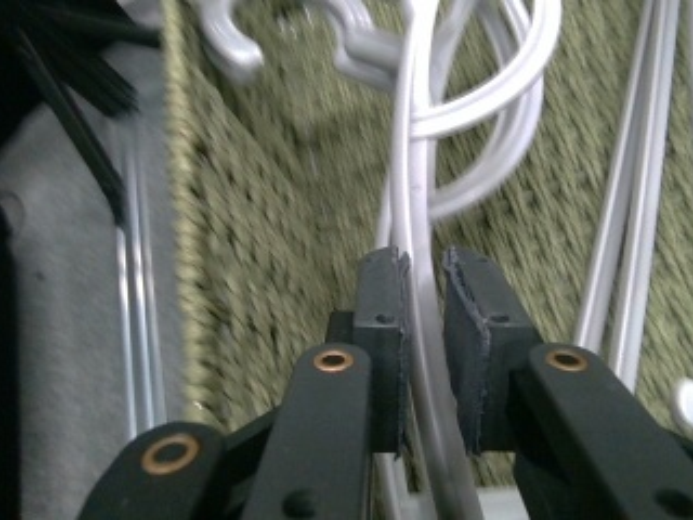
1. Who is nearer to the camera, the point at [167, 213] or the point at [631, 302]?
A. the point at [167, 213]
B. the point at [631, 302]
B.
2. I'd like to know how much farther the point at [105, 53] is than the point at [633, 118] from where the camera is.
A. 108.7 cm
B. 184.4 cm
A.
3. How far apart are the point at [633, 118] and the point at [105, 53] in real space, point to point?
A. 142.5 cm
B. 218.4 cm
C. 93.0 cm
A.
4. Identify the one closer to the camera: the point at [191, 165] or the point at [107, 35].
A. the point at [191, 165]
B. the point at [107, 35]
A.
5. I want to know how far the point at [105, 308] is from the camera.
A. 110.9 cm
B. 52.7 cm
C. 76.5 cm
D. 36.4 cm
A.
